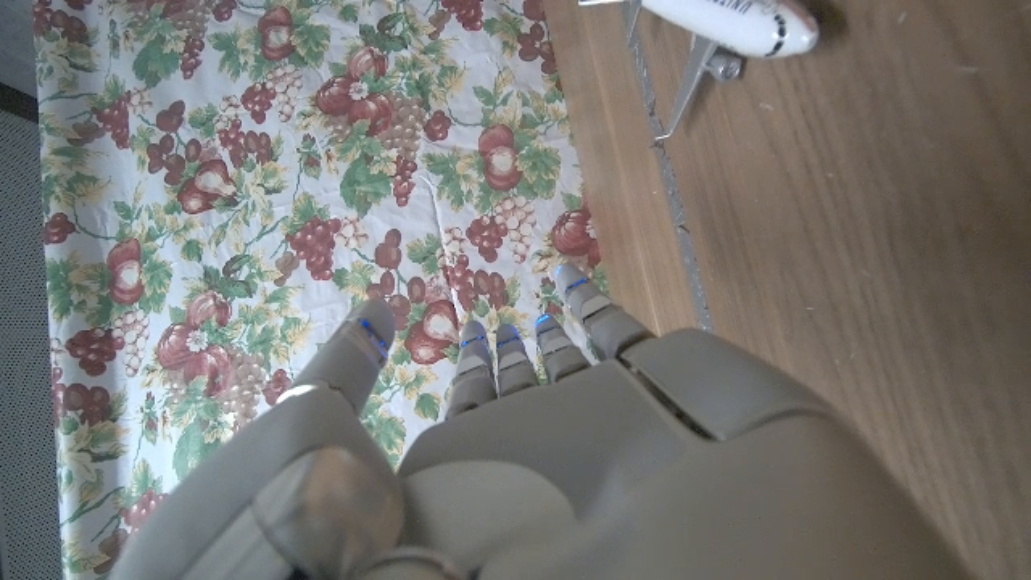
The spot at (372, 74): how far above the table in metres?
0.280

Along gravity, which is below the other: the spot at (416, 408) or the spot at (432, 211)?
spot at (432, 211)

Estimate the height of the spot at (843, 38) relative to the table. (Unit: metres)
0.000

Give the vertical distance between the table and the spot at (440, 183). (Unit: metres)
0.205

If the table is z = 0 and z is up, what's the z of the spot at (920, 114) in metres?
0.000

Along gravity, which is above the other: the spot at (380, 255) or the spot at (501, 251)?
spot at (380, 255)

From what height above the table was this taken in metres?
0.118

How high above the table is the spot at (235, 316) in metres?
0.537

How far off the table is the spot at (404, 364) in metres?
0.301

